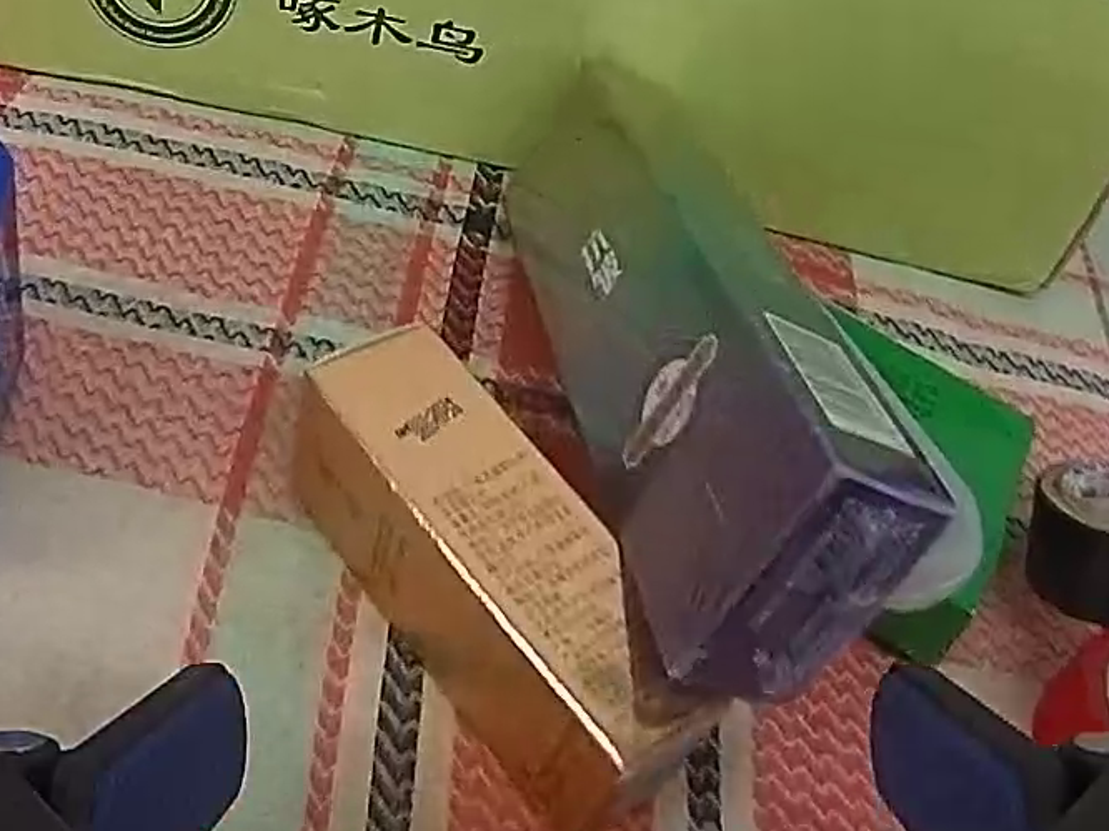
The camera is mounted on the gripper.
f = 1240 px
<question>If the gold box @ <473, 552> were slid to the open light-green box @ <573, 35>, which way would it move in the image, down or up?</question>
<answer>Up.</answer>
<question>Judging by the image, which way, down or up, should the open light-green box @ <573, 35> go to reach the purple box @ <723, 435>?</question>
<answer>Down.</answer>
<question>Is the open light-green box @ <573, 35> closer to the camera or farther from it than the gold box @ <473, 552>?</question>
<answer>Farther.</answer>
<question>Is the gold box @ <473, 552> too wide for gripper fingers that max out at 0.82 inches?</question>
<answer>Yes.</answer>
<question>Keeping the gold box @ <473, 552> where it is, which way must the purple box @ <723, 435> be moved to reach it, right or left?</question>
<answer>Left.</answer>
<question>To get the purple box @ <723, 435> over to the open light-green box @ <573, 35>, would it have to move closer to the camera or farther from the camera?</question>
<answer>Farther.</answer>
